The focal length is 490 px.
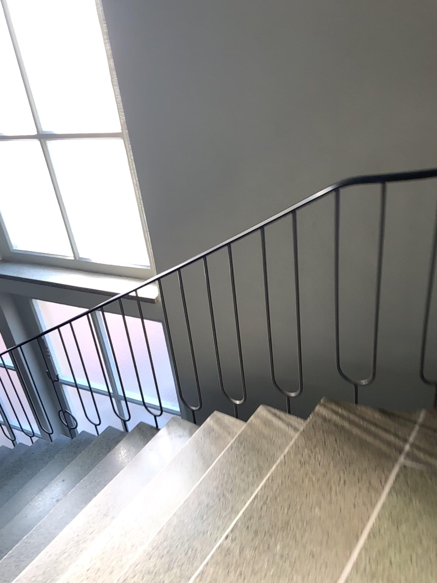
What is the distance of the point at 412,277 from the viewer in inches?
81.5

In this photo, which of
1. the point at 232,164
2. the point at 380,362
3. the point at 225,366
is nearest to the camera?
the point at 232,164

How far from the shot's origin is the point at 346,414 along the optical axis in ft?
6.14

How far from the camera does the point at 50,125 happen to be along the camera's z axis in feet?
9.54

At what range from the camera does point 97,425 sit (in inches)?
142

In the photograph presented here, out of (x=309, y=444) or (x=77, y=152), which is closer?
(x=309, y=444)

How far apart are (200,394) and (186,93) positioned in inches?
64.6

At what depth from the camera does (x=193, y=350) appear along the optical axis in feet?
9.25

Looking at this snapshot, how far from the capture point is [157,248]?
264cm

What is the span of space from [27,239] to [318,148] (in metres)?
2.39

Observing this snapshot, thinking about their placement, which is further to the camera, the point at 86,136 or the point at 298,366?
the point at 86,136

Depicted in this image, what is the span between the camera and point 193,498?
1.83 m

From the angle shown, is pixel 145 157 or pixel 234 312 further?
pixel 234 312

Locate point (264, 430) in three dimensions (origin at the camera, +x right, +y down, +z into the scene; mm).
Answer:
(192, 604, 2086)

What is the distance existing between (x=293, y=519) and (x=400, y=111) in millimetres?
1463

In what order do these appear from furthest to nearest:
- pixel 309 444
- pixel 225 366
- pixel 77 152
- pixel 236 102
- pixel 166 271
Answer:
pixel 77 152 → pixel 225 366 → pixel 166 271 → pixel 236 102 → pixel 309 444

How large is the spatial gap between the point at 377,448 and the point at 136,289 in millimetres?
1572

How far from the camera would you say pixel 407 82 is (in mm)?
1727

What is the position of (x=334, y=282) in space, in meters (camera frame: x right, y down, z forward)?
(0.53, -0.03, 2.24)

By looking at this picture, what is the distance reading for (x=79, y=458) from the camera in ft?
10.0

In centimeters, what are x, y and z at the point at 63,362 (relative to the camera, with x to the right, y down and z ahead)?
(-128, 59, 398)

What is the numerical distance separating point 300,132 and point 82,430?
111 inches

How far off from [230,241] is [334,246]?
0.52m
